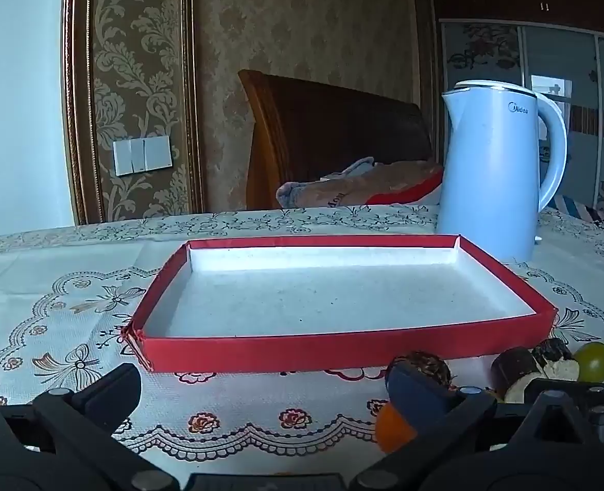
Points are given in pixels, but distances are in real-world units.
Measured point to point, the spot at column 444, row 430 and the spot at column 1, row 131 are 97.9 centimetres apart.
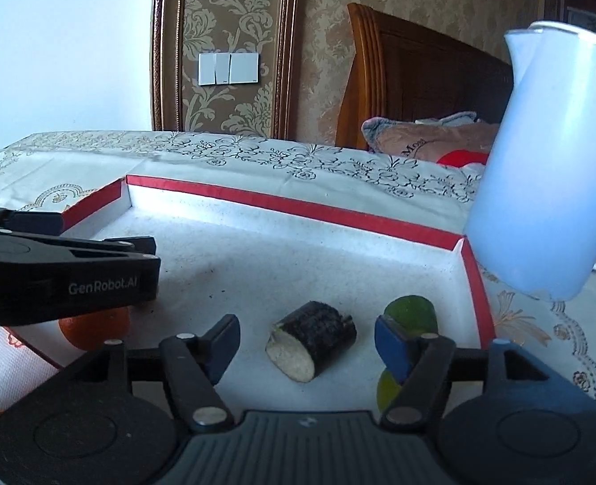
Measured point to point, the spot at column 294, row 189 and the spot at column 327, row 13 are 89.5 centimetres apart.
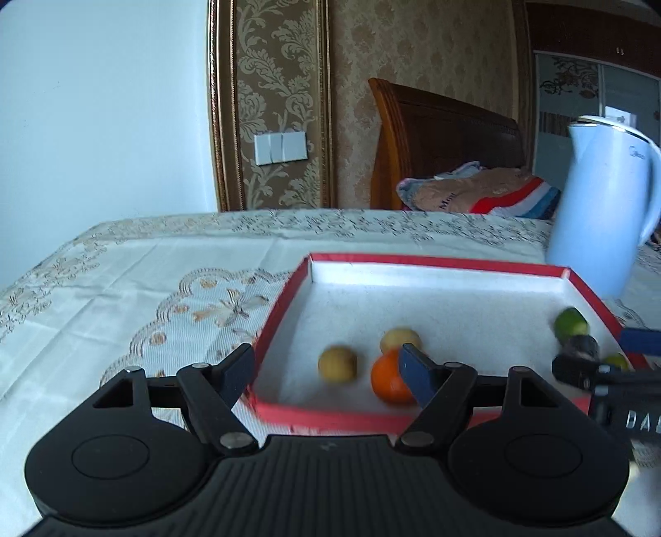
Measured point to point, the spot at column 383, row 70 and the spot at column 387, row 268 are 113.1 centimetres apart.
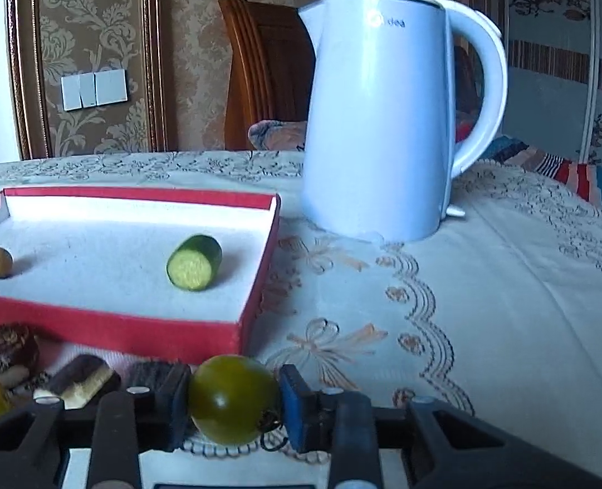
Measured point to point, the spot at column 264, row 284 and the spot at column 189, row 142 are 104.2 centimetres apart.
